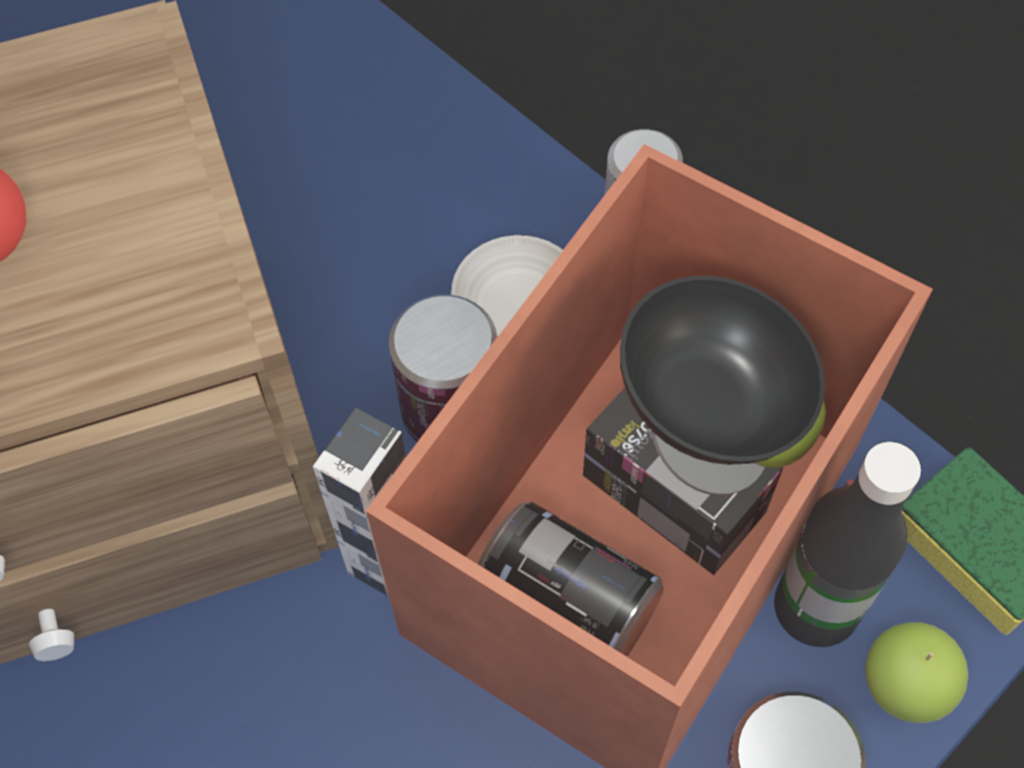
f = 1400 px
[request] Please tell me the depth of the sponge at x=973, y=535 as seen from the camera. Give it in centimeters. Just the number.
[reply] 96.0
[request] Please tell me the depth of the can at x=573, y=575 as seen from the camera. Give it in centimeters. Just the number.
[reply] 90.7
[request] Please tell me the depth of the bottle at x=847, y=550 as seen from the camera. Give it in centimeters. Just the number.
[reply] 82.8
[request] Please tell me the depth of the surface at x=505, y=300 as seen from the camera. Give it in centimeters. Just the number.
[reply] 109.0
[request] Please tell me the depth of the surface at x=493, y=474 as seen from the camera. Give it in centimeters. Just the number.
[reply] 94.5
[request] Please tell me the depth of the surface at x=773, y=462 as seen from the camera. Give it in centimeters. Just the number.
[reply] 89.3
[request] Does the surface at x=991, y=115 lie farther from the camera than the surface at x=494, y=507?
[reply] yes
